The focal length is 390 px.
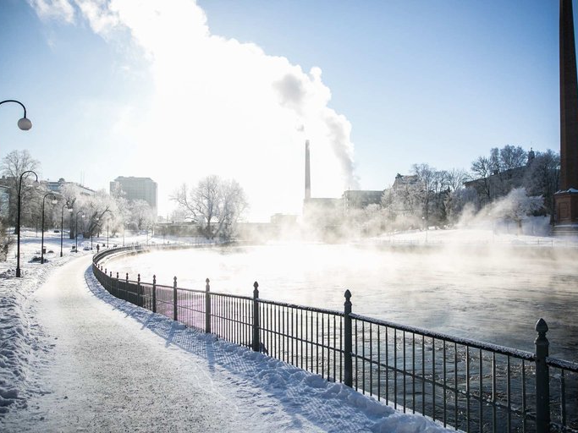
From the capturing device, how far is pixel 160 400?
623 centimetres

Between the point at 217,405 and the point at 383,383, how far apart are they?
218 inches

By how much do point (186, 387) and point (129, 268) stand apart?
3795 cm

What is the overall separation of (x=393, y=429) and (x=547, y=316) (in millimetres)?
15471

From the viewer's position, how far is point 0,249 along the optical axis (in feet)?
115

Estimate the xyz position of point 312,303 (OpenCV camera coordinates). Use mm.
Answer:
(1257, 4567, 20487)

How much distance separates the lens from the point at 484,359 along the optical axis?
1142cm

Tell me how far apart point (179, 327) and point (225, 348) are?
3.03 metres

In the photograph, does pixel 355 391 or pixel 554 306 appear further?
pixel 554 306

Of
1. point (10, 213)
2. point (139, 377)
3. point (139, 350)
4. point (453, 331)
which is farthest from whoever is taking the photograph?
point (10, 213)

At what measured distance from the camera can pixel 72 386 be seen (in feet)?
22.5

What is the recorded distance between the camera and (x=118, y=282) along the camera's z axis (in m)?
18.6

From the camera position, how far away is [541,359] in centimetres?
391

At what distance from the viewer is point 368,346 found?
12778mm

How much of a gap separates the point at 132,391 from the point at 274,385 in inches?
93.7

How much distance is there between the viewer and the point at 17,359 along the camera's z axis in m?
7.57

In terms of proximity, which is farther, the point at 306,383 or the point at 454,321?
the point at 454,321

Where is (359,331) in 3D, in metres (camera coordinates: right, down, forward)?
(2.71, 4.46, 14.96)

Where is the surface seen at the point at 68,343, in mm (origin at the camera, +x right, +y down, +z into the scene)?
(-5433, 3150, 9806)

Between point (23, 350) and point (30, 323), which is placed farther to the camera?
point (30, 323)

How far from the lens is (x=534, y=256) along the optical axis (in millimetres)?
46383

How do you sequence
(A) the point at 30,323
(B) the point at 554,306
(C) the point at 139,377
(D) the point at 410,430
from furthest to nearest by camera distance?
(B) the point at 554,306 > (A) the point at 30,323 > (C) the point at 139,377 > (D) the point at 410,430

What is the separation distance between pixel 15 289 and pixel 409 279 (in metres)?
26.0
